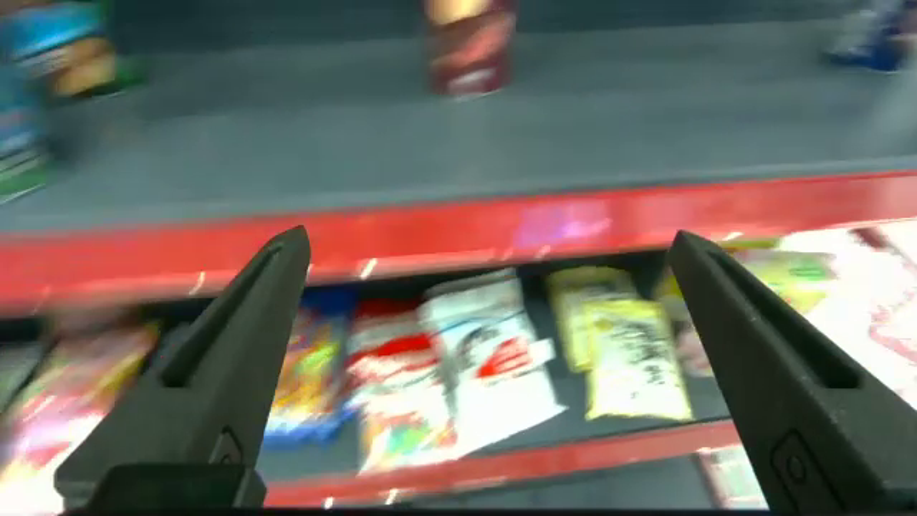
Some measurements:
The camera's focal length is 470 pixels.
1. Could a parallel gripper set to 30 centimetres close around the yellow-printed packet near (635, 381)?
Yes.
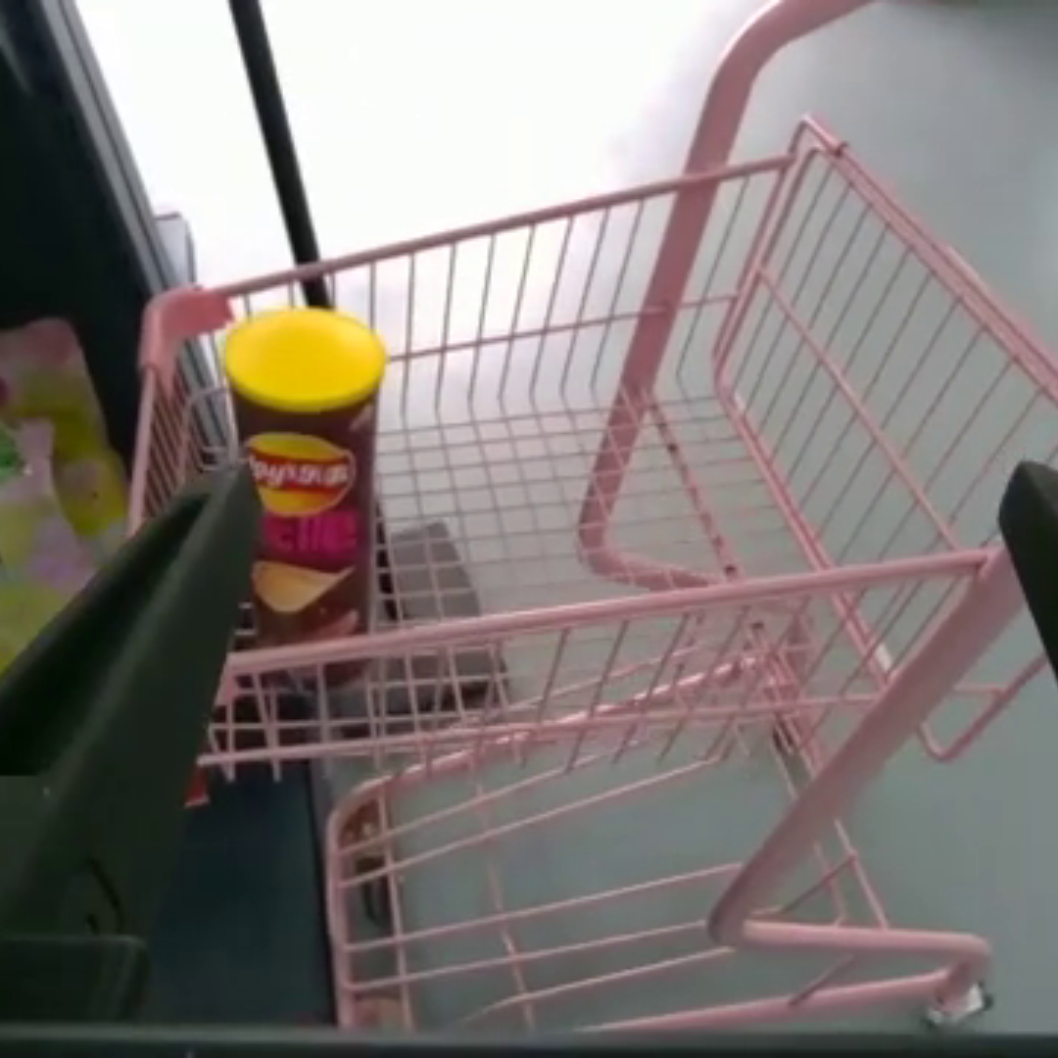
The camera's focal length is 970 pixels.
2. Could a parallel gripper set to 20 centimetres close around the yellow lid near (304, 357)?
Yes.
